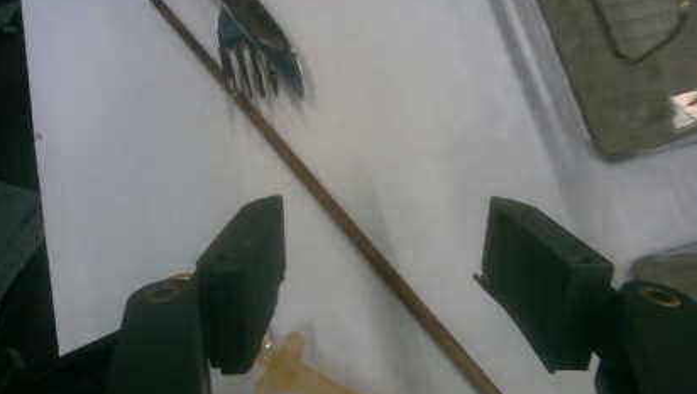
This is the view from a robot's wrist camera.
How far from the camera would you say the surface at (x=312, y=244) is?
The surface at (x=312, y=244) sits about 6.3 inches away.

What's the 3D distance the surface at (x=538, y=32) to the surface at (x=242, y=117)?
About 6.1 inches.

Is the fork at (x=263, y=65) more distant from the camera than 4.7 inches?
Yes

